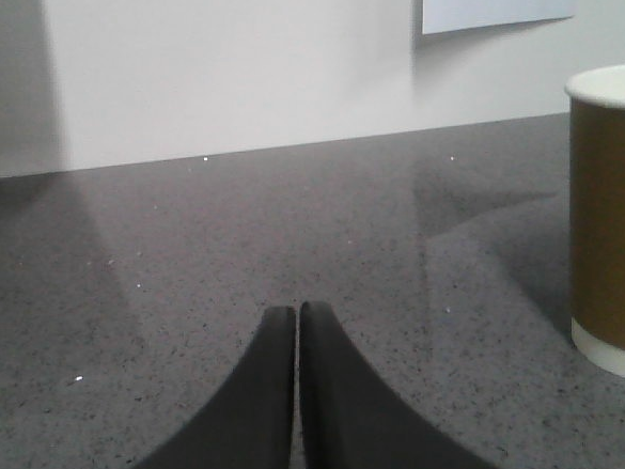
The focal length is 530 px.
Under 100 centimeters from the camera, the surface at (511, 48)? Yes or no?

yes

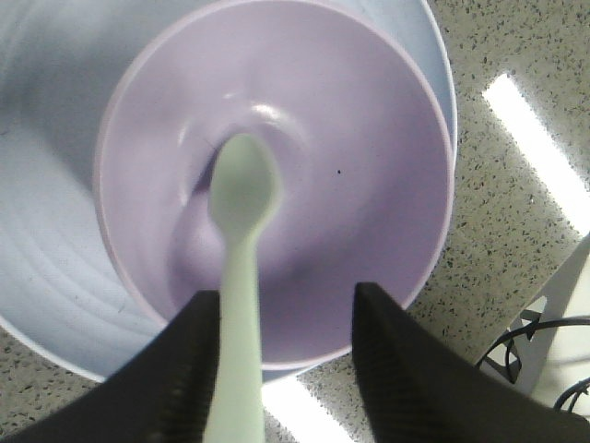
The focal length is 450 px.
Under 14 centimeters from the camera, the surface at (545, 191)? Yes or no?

no

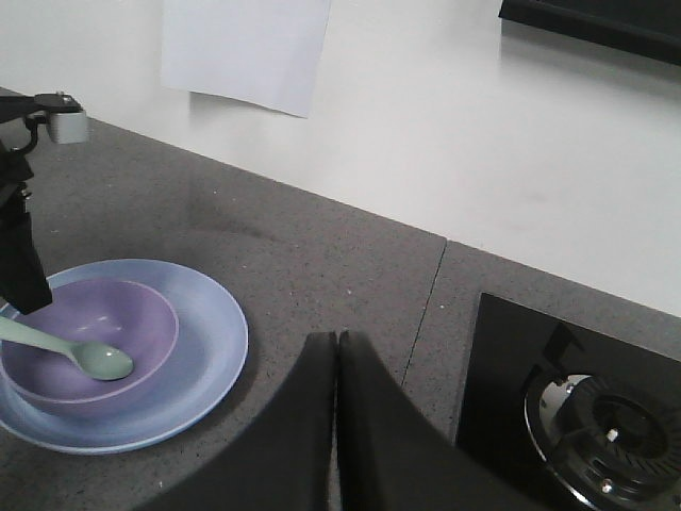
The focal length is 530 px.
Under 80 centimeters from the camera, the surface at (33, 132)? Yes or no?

yes

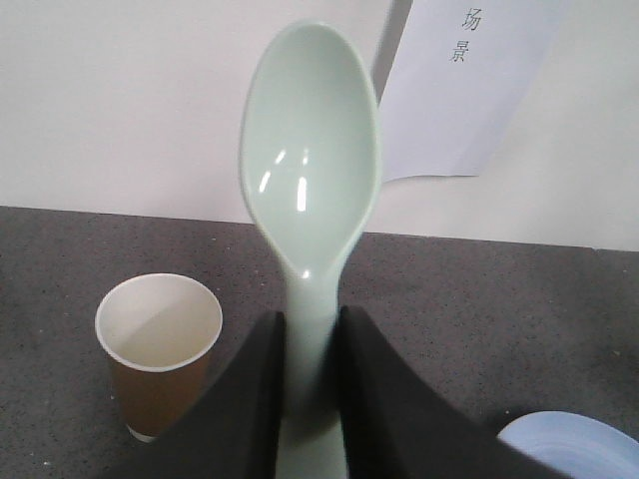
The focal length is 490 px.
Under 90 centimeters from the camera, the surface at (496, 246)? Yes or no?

yes

